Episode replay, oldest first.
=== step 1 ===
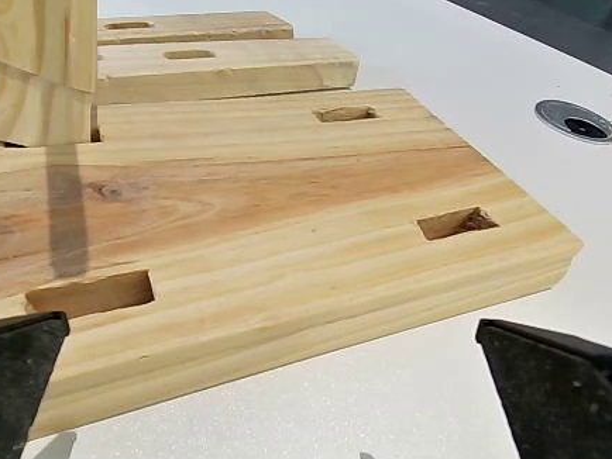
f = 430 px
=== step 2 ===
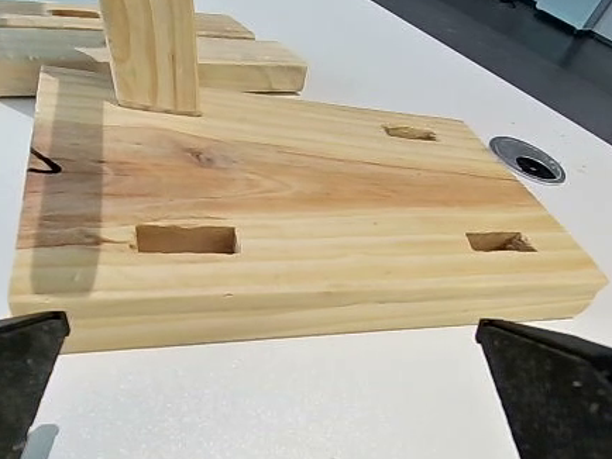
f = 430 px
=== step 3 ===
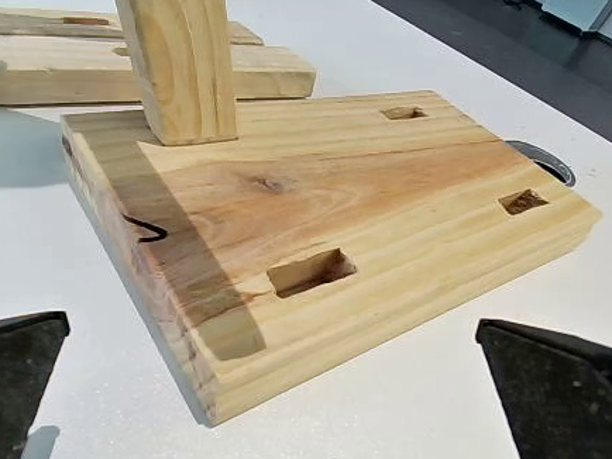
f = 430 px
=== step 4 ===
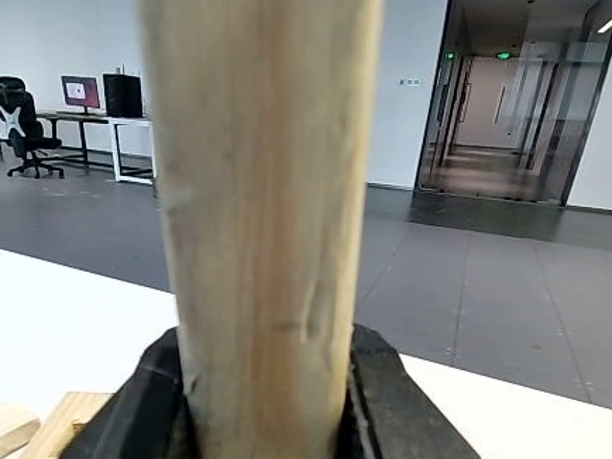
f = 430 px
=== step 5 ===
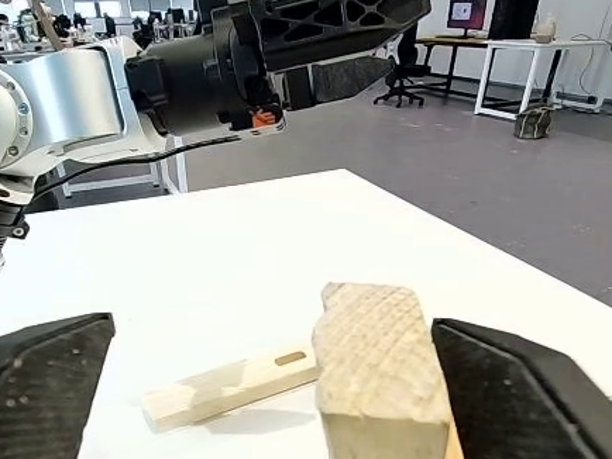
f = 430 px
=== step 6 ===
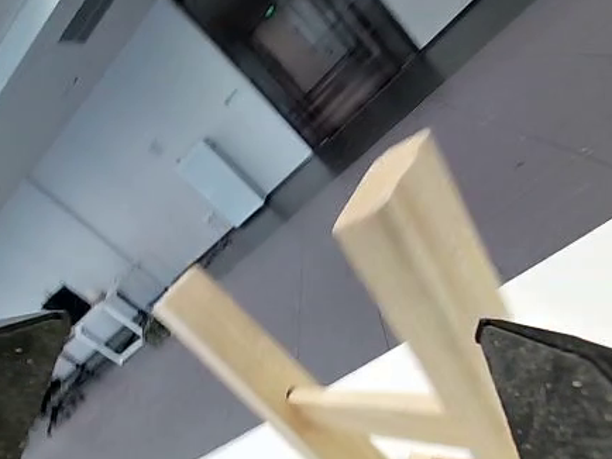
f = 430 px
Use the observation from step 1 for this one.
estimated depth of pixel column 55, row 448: 11 cm.
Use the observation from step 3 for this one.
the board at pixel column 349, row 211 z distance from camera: 18 cm.
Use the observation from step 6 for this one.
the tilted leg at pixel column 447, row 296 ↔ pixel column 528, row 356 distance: 5 cm.
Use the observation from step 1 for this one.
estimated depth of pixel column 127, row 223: 15 cm.
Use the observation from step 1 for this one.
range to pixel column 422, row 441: 13 cm.
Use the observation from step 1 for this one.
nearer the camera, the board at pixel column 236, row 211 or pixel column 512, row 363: Pixel column 512, row 363.
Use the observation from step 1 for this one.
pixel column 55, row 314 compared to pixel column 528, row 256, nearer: Pixel column 55, row 314.
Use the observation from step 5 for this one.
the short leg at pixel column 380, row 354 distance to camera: 8 cm.
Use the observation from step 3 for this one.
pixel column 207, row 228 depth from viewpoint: 15 cm.
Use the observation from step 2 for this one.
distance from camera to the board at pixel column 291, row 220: 16 cm.
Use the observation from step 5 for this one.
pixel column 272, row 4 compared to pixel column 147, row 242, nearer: Pixel column 272, row 4.
